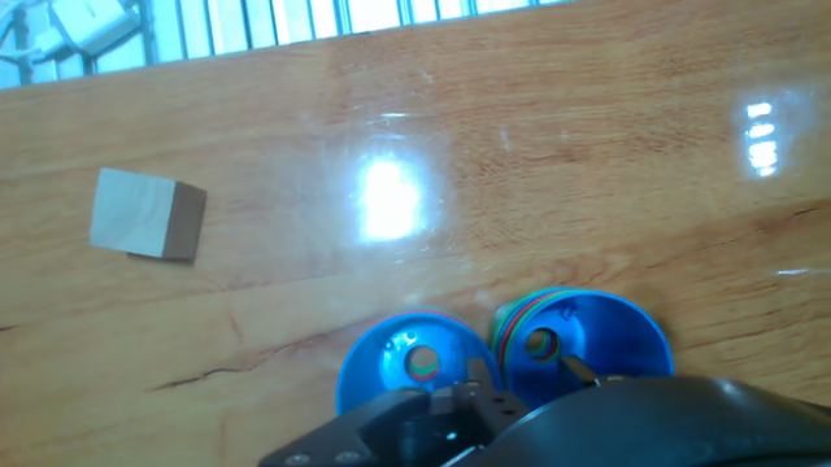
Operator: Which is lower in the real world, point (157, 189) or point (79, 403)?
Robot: Point (79, 403).
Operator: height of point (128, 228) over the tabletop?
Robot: Around 5 centimeters.
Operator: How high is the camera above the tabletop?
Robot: Around 41 centimeters.
